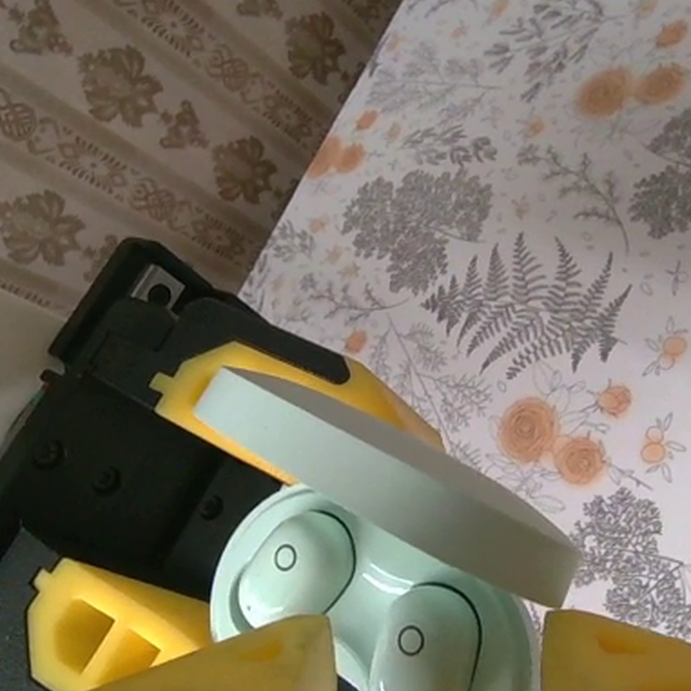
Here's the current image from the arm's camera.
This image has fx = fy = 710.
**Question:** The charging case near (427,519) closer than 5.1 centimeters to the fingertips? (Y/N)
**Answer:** Y

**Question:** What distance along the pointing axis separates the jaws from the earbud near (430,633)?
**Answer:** roughly 1 centimeter

